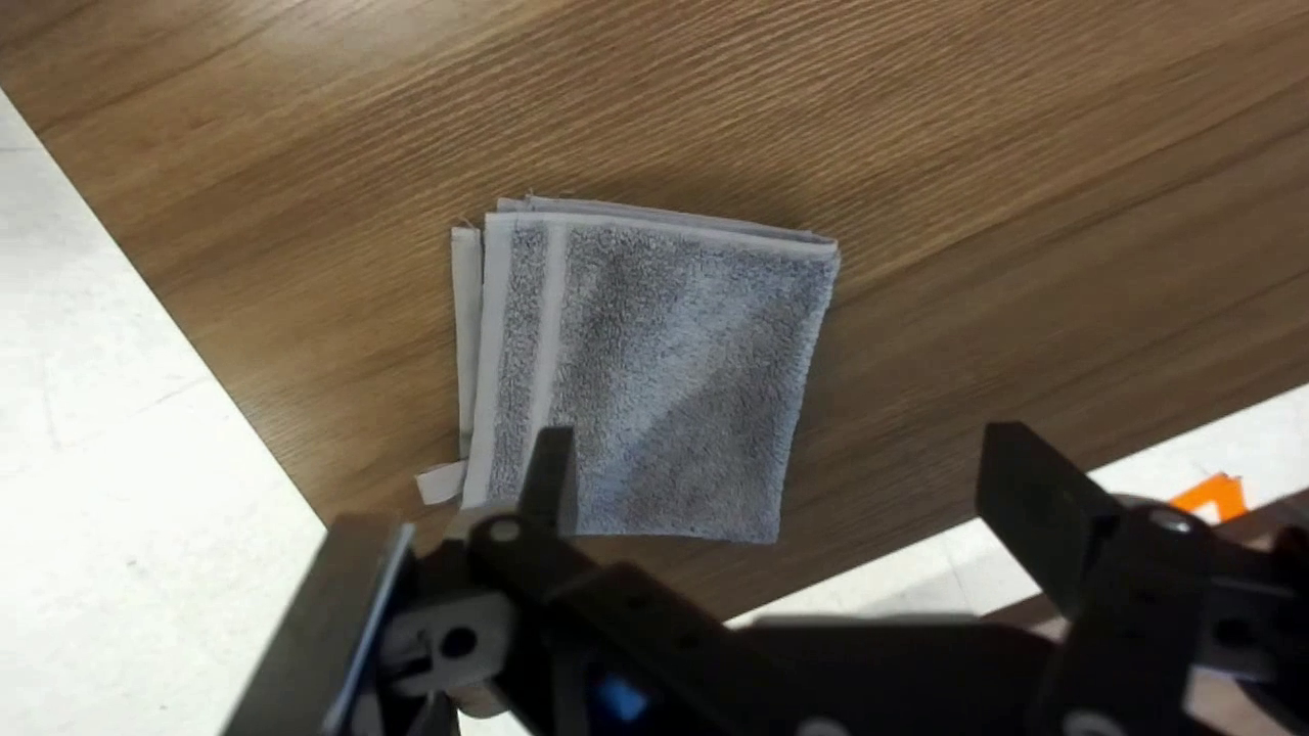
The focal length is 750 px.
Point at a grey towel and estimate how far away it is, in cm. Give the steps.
Location: (655, 379)
Edge pixels: (479, 355), (803, 395)
Size in pixels = sqrt((803 - 479)^2 + (395 - 355)^2) = 326 px
True size ≈ 16.9 cm
Distance from the camera = focal length * true size / size in pixels = 750 * 16.9 / 326 = 38.9 cm
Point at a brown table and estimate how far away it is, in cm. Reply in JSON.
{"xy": [972, 153], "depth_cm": 36.3}
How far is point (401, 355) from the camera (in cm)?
38.9
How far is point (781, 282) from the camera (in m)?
0.36
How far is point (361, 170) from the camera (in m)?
0.35
